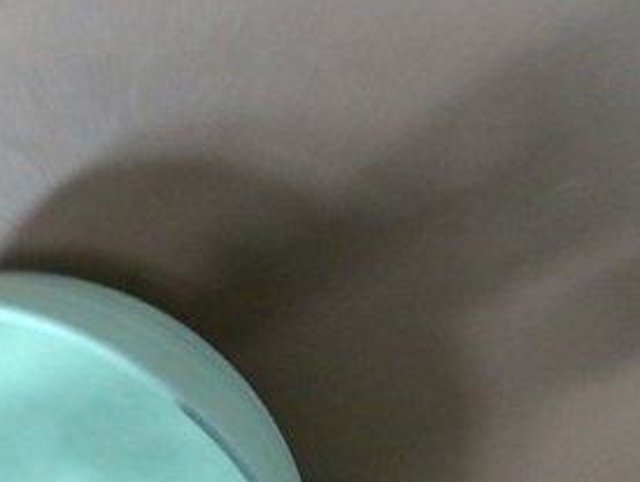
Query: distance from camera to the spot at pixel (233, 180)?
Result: 20.1 centimetres
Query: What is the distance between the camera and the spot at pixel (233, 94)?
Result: 19.4 centimetres
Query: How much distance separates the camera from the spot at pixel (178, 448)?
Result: 21.4 centimetres
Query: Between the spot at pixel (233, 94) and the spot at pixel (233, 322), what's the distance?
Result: 5.5 centimetres
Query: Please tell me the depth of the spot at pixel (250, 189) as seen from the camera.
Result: 20.1 centimetres
